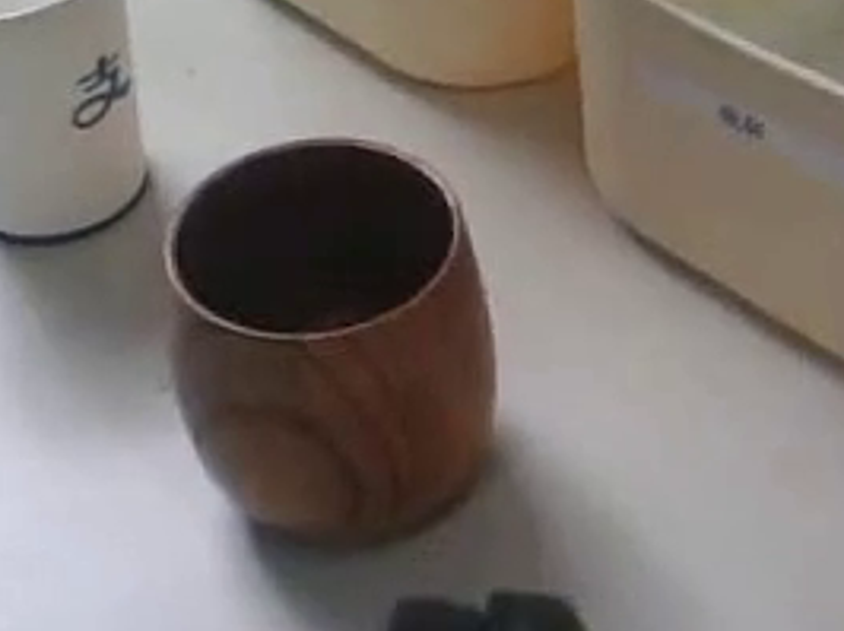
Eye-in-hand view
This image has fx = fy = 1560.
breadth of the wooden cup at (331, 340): 68 millimeters.
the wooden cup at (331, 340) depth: 316 millimeters.
